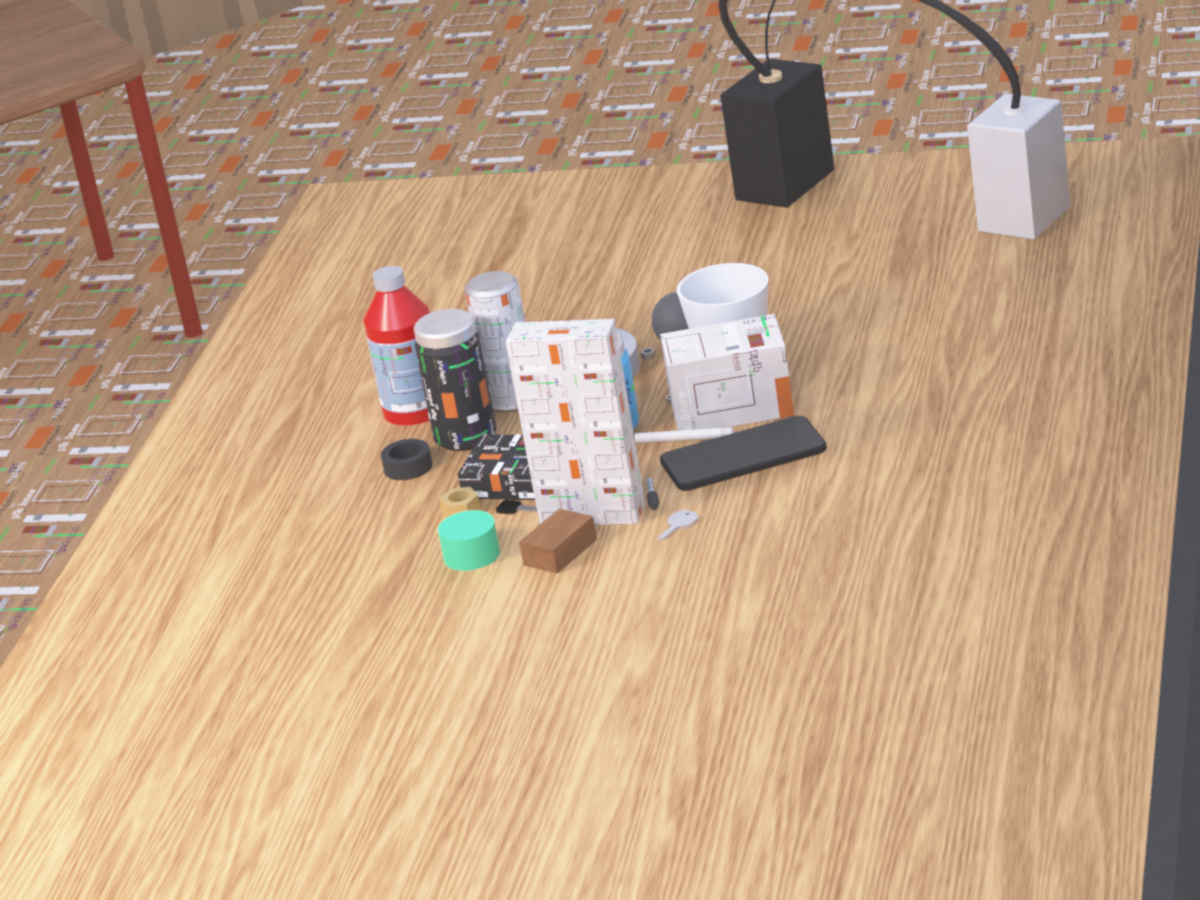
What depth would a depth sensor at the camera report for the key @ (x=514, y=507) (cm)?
296
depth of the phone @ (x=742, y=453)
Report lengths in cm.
297
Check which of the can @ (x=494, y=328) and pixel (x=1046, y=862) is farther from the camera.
can @ (x=494, y=328)
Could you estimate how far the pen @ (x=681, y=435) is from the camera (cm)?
302
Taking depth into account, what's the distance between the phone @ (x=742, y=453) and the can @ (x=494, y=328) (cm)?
29
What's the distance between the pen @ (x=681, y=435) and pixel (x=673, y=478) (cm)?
8
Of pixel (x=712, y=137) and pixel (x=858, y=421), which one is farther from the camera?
pixel (x=712, y=137)
